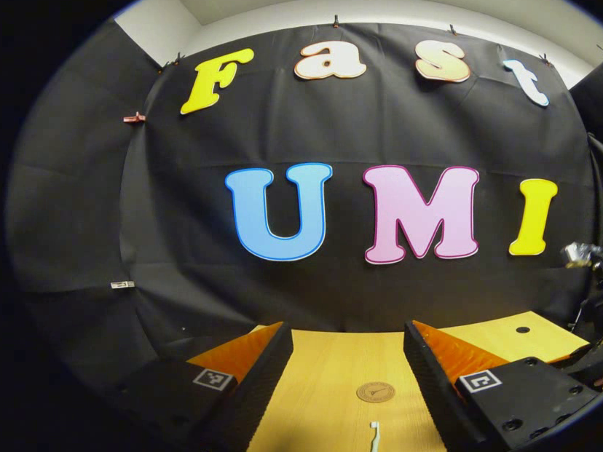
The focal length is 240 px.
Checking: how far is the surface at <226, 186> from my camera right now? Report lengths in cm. 71.1 centimetres
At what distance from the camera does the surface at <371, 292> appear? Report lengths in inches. 26.6 inches
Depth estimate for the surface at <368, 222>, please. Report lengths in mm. 626 millimetres
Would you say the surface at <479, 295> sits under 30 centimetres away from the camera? nope
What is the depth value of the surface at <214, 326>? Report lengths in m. 0.784 metres
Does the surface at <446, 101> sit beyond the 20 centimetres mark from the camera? yep
